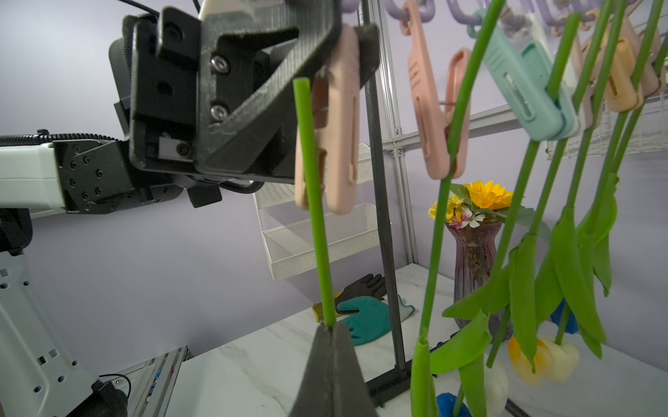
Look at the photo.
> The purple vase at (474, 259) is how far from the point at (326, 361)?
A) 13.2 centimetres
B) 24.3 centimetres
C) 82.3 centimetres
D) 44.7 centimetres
D
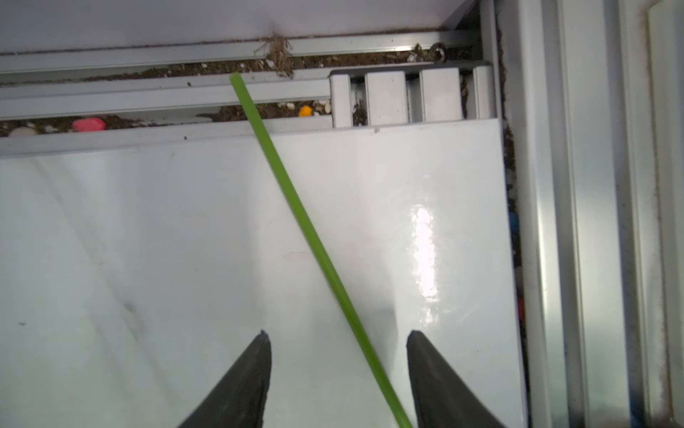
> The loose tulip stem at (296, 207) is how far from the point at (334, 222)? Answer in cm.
1.8 centimetres
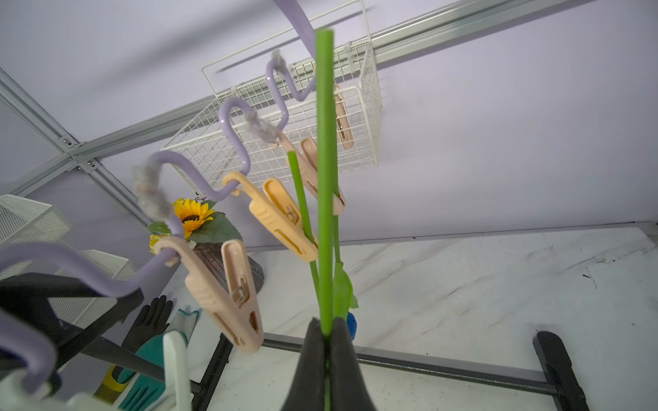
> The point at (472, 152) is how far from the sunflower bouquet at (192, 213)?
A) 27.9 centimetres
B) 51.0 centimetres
B
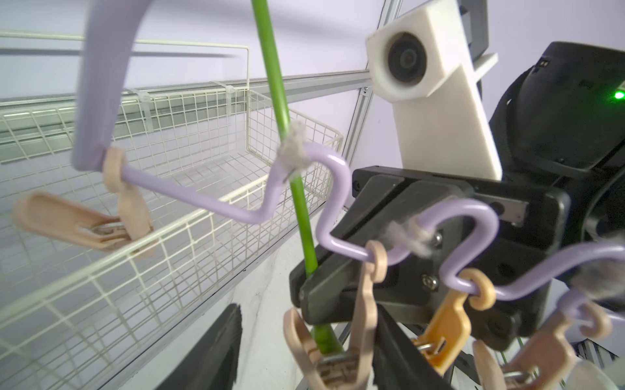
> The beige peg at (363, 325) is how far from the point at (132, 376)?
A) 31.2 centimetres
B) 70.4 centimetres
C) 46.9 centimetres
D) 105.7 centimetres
C
